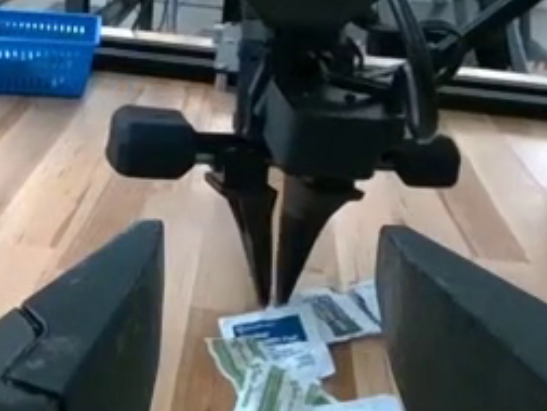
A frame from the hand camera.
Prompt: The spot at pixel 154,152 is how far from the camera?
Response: 345 millimeters.

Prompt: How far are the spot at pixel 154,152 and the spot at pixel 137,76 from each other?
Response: 426 millimeters.

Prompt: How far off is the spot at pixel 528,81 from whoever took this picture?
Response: 815 millimeters.

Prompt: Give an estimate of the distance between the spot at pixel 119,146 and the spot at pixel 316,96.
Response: 99 millimeters.

